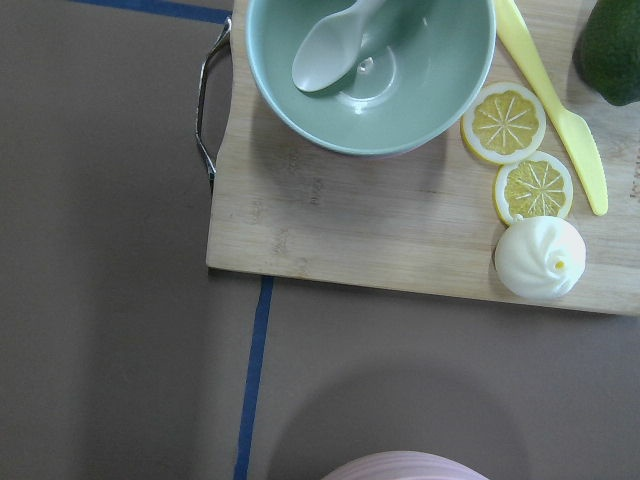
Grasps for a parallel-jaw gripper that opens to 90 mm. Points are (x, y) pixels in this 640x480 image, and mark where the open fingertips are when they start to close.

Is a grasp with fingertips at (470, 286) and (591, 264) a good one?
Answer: Yes

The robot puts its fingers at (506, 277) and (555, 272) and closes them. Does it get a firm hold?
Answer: No

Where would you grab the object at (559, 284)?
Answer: [[518, 310], [541, 201]]

